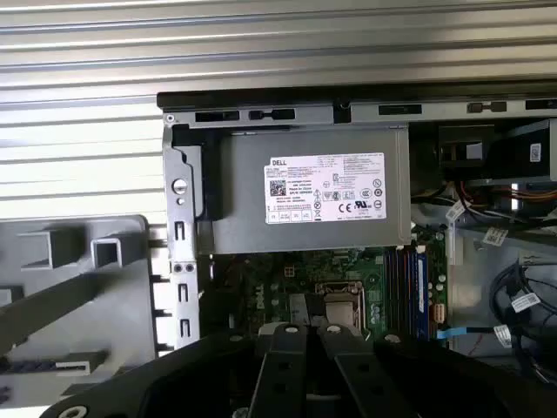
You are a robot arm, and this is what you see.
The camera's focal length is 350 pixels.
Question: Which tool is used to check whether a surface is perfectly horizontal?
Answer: A spirit level

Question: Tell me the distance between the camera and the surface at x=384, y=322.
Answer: Close to 372 mm.

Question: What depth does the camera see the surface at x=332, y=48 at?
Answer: Its depth is about 365 mm.

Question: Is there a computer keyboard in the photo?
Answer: No, there isn't one

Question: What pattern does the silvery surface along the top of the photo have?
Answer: Parallel ridges or stripes

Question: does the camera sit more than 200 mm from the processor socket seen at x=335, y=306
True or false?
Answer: true

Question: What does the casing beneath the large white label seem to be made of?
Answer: Metal

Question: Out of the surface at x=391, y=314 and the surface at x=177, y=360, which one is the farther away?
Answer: My answer is the surface at x=391, y=314.

